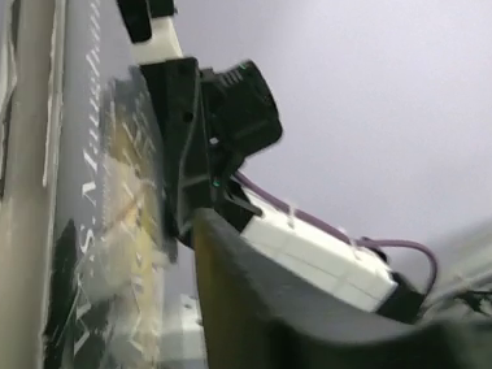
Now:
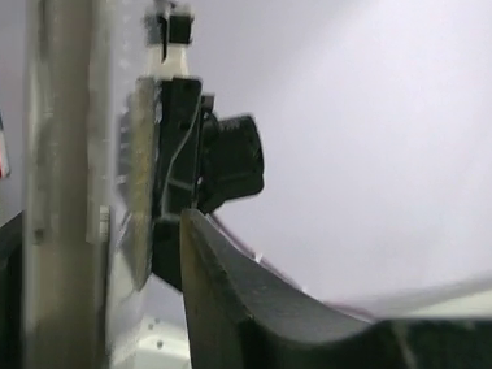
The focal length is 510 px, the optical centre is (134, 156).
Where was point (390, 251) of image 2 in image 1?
[445, 185]
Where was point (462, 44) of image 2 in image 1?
out of view
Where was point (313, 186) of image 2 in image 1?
[339, 140]
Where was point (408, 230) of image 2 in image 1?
[457, 158]
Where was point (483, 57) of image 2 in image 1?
out of view
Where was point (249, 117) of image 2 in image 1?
moved
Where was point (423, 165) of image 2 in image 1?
[449, 87]
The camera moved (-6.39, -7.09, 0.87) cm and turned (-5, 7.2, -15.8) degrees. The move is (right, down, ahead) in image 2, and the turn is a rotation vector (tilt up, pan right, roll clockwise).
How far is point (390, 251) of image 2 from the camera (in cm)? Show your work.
Match in image 1: (445, 185)
Lens distortion: small
With the camera's turn undone = (445, 185) rotated by (5, -7.2, 15.8) degrees = (350, 210)
Shift in y = 210 - 251 = -41 px
Pixels from centre = 210 - 156 = 54 px
Depth = (focal length * move down - pixels from centre * move ahead) / shift = (510 * (-7.09) - 54 * 0.87) / (-41) = (-3615.9 - 46.98) / (-41) = -3662.88 / (-41) = 89.3 cm
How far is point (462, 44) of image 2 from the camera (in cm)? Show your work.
Match in image 1: out of view, so can't triangulate
Estimated depth: about 79.9 cm
